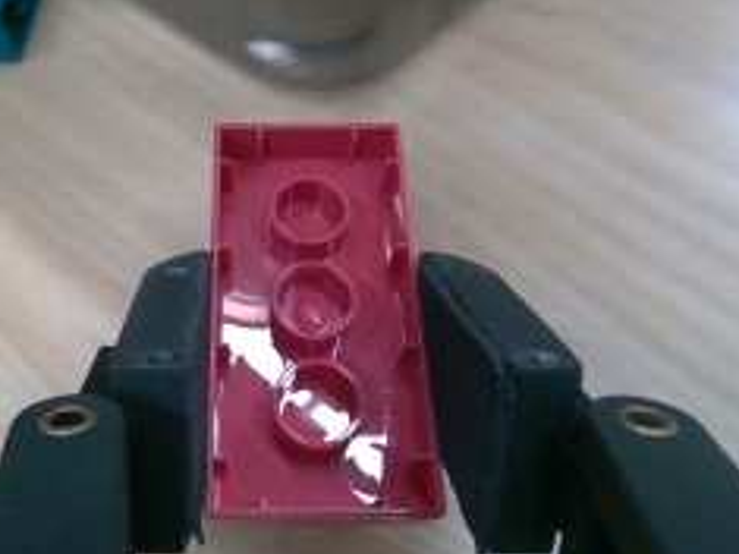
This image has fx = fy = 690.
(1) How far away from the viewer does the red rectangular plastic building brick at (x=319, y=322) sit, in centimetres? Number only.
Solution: 9.6
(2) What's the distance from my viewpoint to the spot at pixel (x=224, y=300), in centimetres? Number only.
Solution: 9.5
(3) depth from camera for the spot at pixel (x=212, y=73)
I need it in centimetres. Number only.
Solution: 15.9
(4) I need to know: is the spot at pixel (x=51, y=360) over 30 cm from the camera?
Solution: no
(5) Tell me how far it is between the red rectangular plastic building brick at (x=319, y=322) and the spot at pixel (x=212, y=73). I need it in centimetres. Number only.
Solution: 8.9
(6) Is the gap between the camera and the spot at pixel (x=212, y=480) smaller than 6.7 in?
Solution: yes
